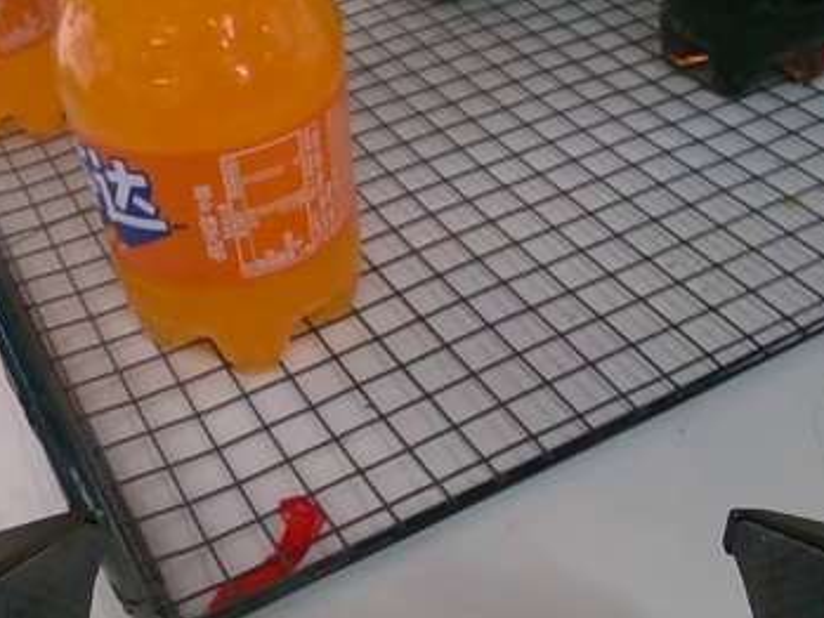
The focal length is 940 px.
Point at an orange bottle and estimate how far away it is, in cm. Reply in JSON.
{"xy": [201, 57], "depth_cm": 18.3}
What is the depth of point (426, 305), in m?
0.250
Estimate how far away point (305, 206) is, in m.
0.211
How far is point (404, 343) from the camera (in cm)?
24.1
